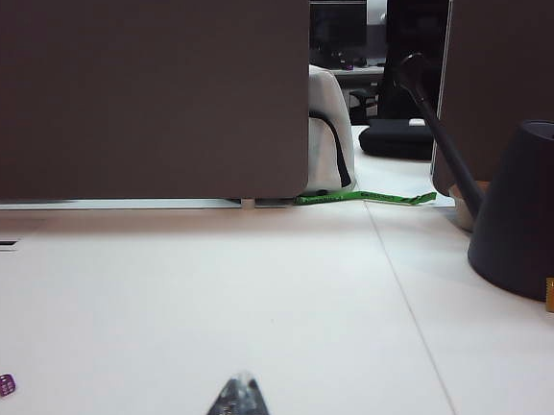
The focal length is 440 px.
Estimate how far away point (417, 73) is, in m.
0.639
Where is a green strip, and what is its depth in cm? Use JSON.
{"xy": [337, 198], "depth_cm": 76.1}
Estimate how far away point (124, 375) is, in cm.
37.6
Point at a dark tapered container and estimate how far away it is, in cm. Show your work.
Location: (536, 207)
Endpoints: (526, 122), (526, 297)
Size in pixels = 297 - 122 = 175 px
Actual size ~ 19.0 cm
Depth = focal length * actual size / size in pixels = 440 * 19.0 / 175 = 47.8 cm
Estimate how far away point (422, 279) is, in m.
0.517
